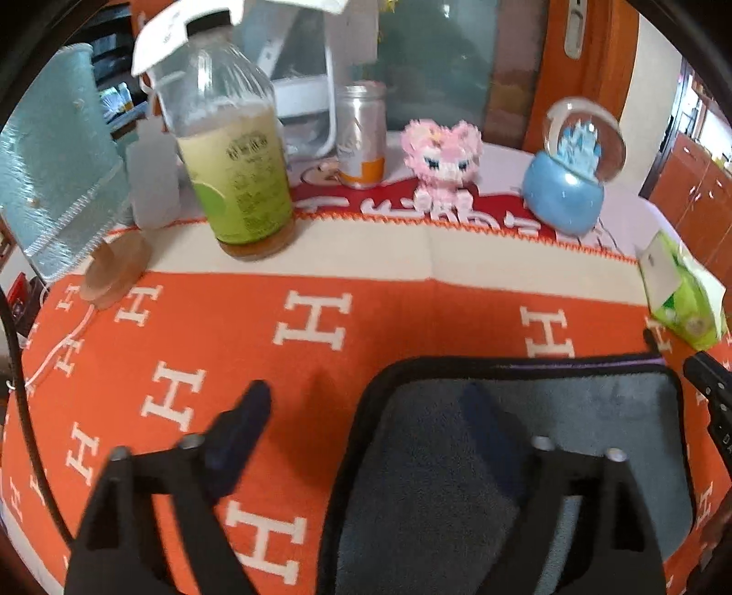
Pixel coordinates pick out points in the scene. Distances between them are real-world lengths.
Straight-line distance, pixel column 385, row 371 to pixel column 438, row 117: 49.2 centimetres.
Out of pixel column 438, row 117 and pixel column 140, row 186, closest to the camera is pixel column 140, row 186.
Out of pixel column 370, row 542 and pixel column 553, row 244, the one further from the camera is pixel column 553, row 244.
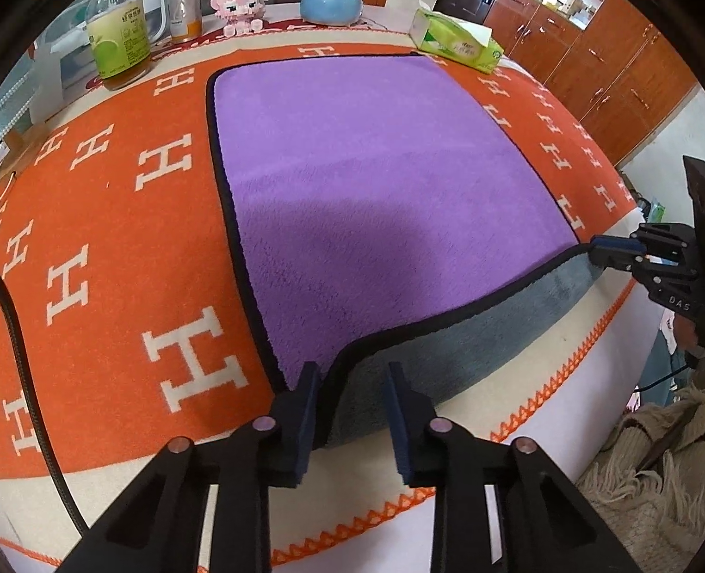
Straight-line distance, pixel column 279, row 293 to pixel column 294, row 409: 7.2 centimetres.
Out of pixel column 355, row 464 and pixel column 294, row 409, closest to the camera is pixel column 294, row 409.
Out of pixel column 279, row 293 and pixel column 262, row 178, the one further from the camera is pixel column 262, row 178.
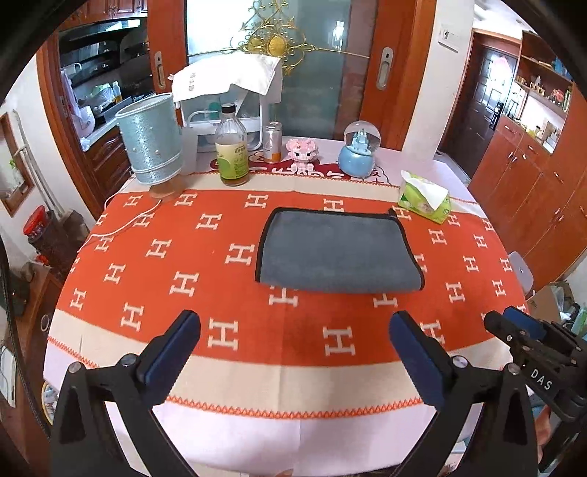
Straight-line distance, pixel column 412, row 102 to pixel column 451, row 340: 74.0 centimetres.
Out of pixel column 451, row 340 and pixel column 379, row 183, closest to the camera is pixel column 451, row 340.
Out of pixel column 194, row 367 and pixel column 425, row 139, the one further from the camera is pixel column 425, row 139.
